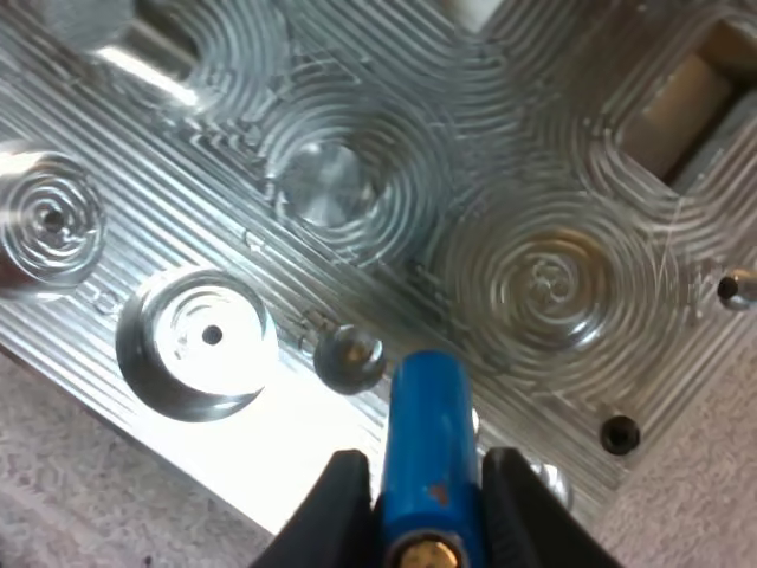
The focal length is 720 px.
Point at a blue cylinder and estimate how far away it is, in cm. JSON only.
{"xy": [429, 491], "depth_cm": 10.3}
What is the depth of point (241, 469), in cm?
18.8
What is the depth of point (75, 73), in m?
0.17
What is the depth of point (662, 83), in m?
0.17
